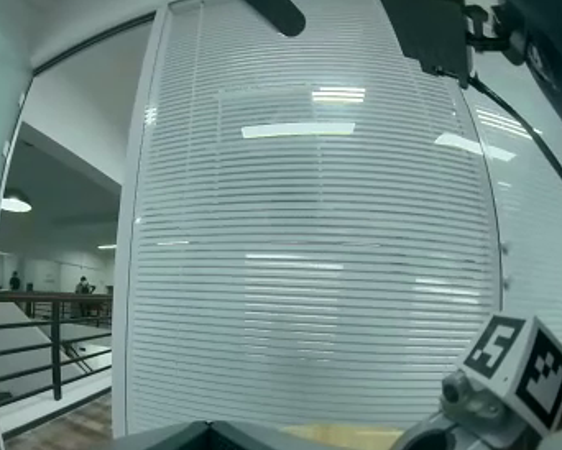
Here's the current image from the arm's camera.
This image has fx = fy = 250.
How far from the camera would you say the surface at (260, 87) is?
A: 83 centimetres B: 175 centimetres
A
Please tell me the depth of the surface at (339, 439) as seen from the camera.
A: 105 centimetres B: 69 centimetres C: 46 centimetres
C
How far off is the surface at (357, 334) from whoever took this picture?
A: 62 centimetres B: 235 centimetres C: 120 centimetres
A
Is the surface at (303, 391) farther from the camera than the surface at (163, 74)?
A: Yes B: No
B
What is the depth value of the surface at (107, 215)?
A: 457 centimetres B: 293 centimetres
B
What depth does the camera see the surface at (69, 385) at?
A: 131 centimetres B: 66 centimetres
A
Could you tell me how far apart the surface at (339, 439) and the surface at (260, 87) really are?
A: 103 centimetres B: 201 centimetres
A
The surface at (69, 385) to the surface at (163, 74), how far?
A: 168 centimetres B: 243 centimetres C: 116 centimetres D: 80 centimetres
B
